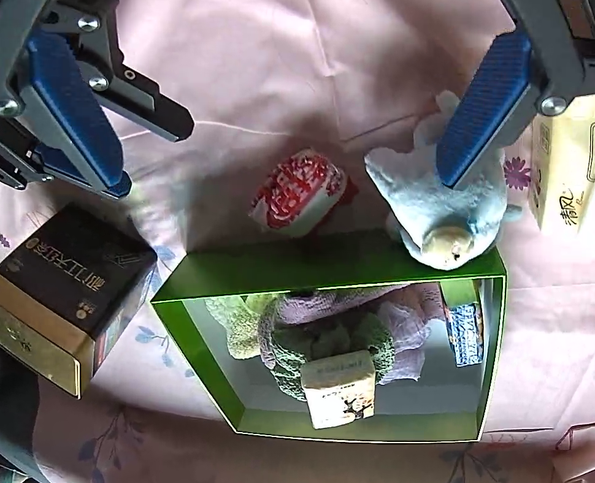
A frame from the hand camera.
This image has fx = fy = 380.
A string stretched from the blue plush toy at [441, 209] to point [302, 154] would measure 115 mm.
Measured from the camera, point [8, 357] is 710 mm away.
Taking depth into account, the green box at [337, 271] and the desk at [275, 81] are 138 mm apart.
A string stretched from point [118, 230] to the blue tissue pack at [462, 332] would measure 330 mm.
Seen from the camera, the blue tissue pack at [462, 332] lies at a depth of 248 mm.
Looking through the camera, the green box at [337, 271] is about 253 mm away.
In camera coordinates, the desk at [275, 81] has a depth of 243 mm.
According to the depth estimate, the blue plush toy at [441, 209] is 173 mm from the camera.
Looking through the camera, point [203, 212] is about 319 mm away.
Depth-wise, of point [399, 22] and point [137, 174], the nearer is point [399, 22].
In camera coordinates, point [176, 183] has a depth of 308 mm.
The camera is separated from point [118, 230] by 354 mm.
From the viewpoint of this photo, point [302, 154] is 257 mm away.
